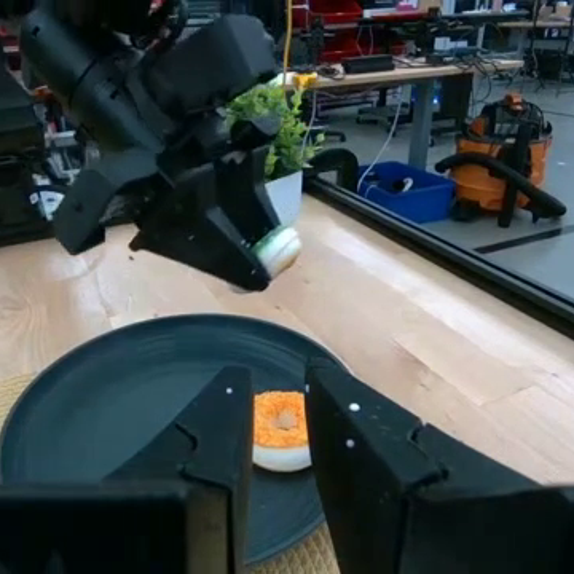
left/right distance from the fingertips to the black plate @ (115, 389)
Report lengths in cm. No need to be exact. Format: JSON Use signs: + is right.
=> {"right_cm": -8}
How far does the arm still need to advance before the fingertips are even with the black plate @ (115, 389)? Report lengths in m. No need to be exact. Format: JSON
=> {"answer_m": 0.19}
